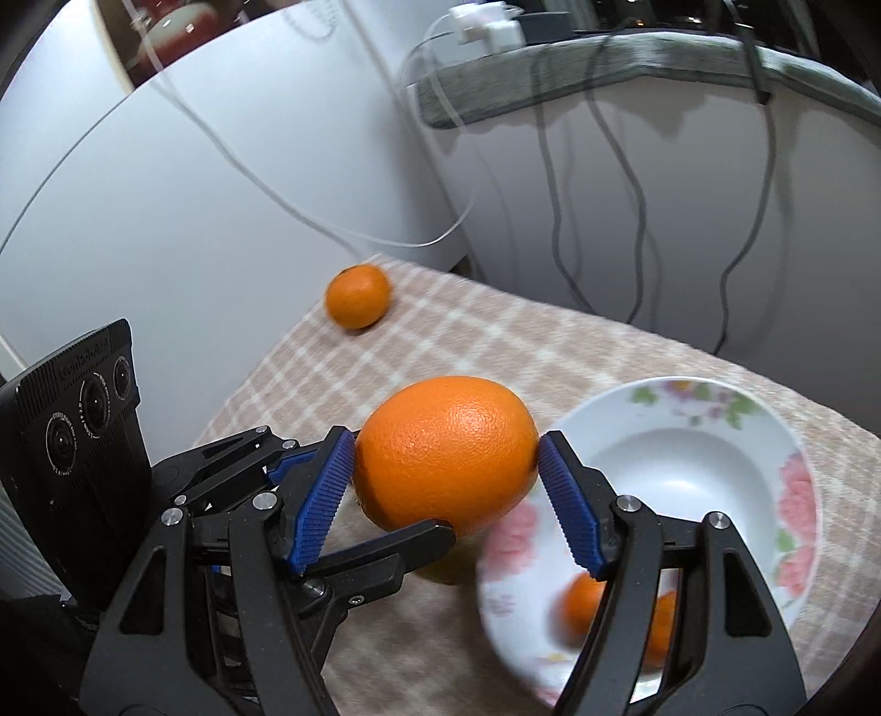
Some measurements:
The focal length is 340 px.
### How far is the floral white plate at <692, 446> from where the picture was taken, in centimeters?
Approximately 14.0 centimeters.

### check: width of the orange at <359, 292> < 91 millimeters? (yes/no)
yes

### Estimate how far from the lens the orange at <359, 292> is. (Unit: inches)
It's 12.6 inches away.

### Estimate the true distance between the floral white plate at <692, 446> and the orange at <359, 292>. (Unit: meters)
Around 0.299 meters, point to point.

